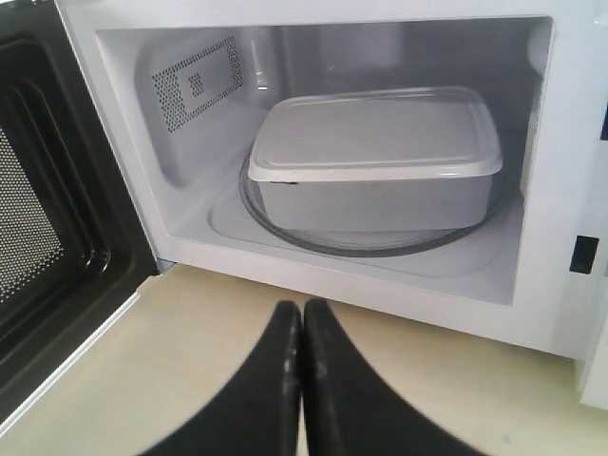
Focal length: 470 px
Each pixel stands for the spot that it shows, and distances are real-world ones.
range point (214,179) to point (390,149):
7.8in
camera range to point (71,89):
12.8in
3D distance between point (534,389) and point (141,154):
12.9in
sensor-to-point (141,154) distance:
14.7in
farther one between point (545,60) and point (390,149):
Point (390,149)
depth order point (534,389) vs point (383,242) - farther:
Point (383,242)
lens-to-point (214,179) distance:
18.5in
